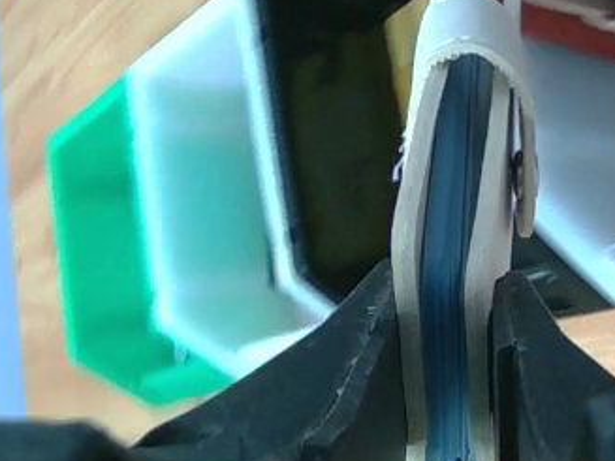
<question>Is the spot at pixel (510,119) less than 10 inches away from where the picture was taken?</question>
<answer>yes</answer>
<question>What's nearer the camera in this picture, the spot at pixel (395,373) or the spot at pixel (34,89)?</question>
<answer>spot at pixel (395,373)</answer>
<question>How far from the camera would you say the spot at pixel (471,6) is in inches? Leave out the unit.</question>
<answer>5</answer>
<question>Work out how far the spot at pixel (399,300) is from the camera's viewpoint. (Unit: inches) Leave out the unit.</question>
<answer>5</answer>
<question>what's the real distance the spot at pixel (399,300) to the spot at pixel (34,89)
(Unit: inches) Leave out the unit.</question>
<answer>29</answer>
